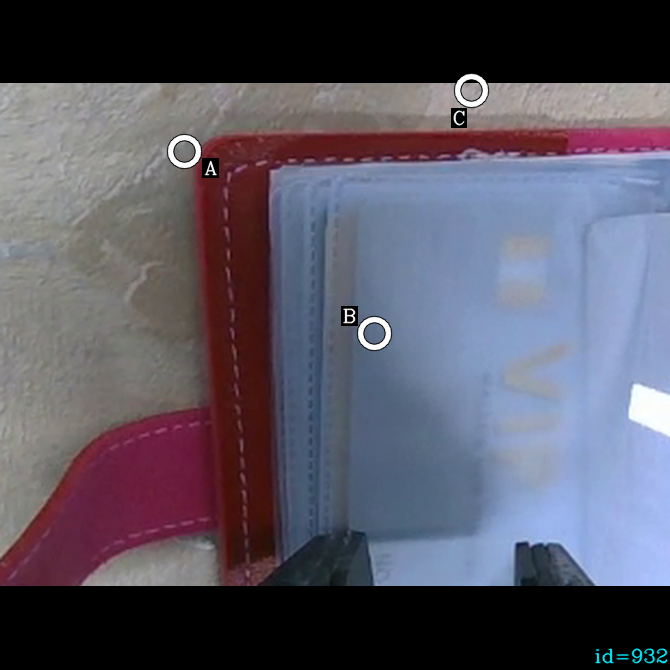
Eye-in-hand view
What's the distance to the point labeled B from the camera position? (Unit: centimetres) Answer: 14.4
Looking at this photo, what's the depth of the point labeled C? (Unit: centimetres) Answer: 14.4
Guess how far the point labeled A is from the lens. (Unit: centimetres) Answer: 13.6
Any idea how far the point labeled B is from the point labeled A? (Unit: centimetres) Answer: 3.7
